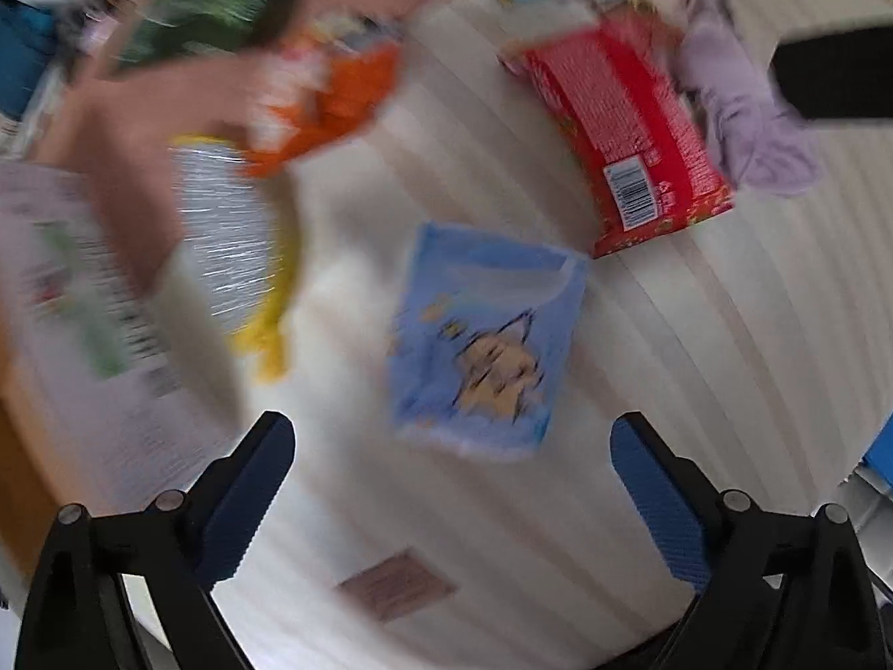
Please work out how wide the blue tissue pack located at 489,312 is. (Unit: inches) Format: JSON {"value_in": 3.3}
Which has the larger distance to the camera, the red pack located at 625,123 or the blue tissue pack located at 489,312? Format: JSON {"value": "blue tissue pack"}
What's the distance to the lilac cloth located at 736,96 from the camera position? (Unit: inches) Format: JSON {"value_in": 6.0}
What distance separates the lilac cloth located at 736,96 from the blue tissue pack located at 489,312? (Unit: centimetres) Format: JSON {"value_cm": 17.5}
